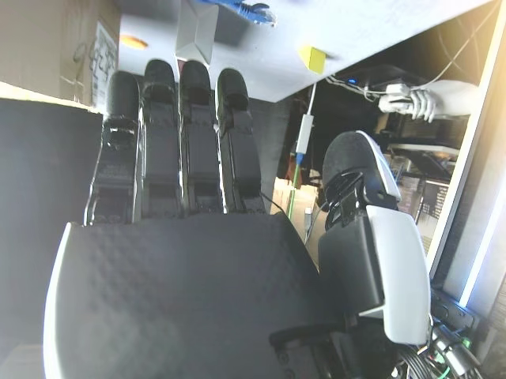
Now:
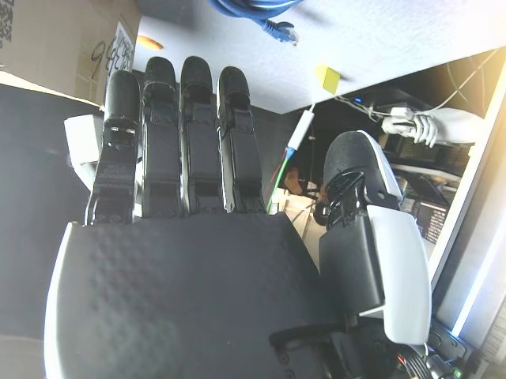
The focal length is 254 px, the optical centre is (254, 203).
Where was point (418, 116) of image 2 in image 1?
[414, 91]
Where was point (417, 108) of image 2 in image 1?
[413, 83]
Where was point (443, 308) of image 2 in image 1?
[449, 279]
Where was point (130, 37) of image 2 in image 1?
[112, 37]
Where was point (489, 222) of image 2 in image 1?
[489, 189]
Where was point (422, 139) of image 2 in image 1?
[420, 115]
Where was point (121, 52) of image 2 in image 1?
[104, 52]
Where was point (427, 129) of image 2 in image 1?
[424, 104]
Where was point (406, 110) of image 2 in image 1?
[402, 87]
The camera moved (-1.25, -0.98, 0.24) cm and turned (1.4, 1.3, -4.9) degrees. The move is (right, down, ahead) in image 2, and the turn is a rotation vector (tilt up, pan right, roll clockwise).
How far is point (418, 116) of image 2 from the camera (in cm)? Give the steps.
Same point in image 1: (414, 91)
Lens distortion: too large to triangulate
Depth: about 80.8 cm
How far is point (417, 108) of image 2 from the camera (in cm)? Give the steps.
Same point in image 1: (413, 83)
Lens distortion: too large to triangulate
Depth: about 79.5 cm
